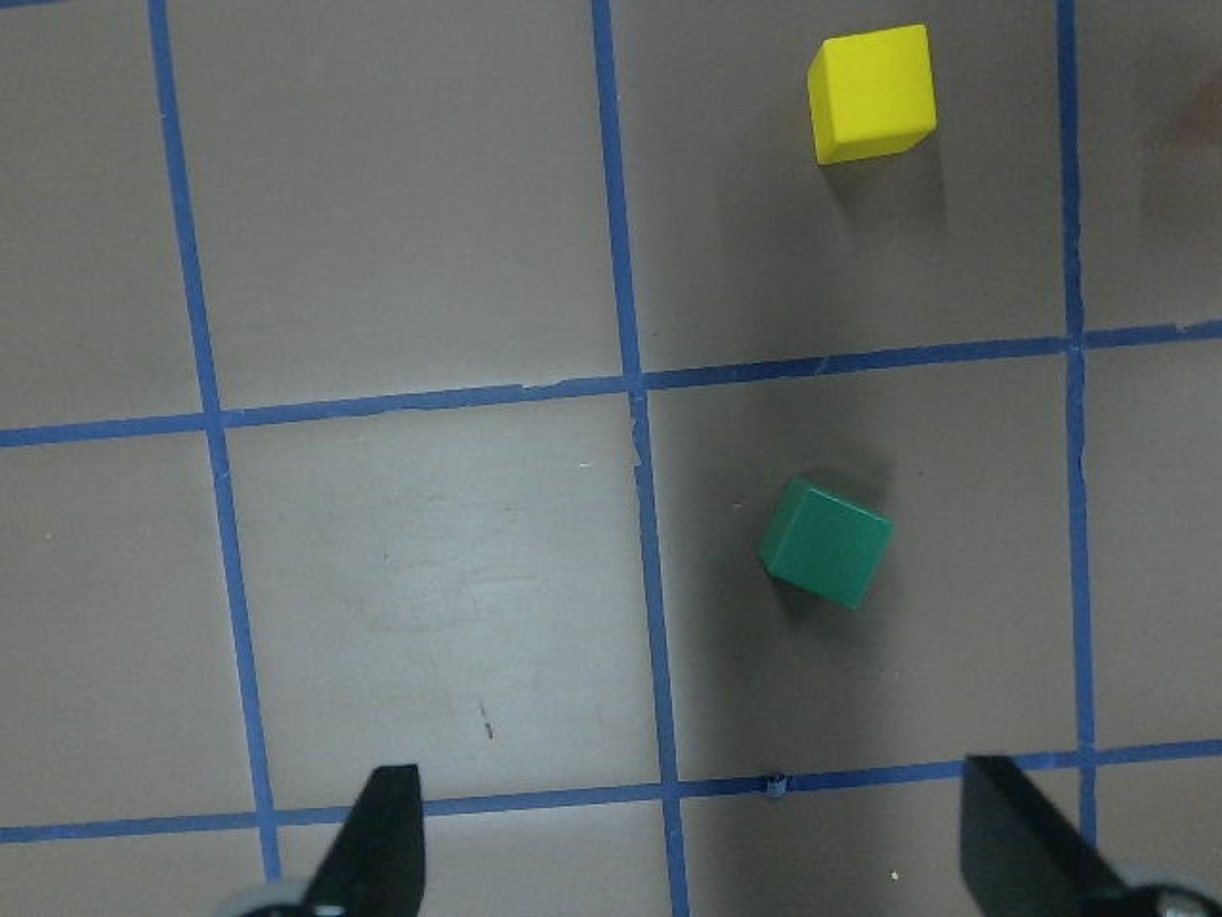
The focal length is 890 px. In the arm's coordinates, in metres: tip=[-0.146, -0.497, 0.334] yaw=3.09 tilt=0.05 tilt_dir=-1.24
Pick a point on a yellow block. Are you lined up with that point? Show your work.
Yellow block: pixel (867, 81)
Going straight down, the gripper lands at: (655, 525)
Error right in the picture ≈ 0.105 m
Error up in the picture ≈ 0.220 m
Picture right, in the arm's axes = (cos(yaw), sin(yaw)) = (cos(3.09), sin(3.09)) = (-0.999, 0.052)
Picture up, in the arm's axes = (-sin(yaw), cos(yaw)) = (-0.052, -0.999)
Move = error right × picture right + error up × picture up = 0.105 × (-0.999, 0.052) + 0.220 × (-0.052, -0.999) = (-0.116, -0.214) m
Goal = tip + move = (-0.146, -0.497) + (-0.116, -0.214) = (-0.262, -0.711) m
Length of the move = √((-0.116)² + (-0.214)²) = 0.243 m
Lined up (within 0.02 m)? 0.243 ≥ 0.02, so no
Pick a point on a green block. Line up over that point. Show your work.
Green block: pixel (825, 543)
Going straight down, the gripper lands at: (655, 525)
Error right in the picture ≈ 0.084 m
Error up in the picture ≈ -0.005 m
Picture right, in the arm's axes = (cos(yaw), sin(yaw)) = (cos(3.09), sin(3.09)) = (-0.999, 0.052)
Picture up, in the arm's axes = (-sin(yaw), cos(yaw)) = (-0.052, -0.999)
Move = error right × picture right + error up × picture up = 0.084 × (-0.999, 0.052) + (-0.005) × (-0.052, -0.999) = (-0.084, 0.009) m
Goal = tip + move = (-0.146, -0.497) + (-0.084, 0.009) = (-0.230, -0.488) m
Length of the move = √((-0.084)² + 0.009²) = 0.084 m
Lined up already (within 0.02 m)? 0.084 ≥ 0.02, so no
